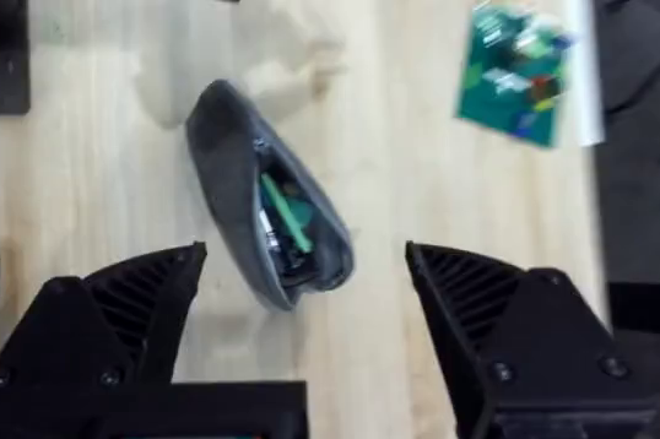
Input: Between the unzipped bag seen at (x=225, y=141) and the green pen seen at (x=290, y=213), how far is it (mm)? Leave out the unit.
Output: 99
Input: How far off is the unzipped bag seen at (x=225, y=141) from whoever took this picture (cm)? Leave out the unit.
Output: 41.6
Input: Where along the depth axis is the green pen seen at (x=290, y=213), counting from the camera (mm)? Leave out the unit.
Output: 459
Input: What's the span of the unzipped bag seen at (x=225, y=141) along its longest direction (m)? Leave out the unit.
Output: 0.229
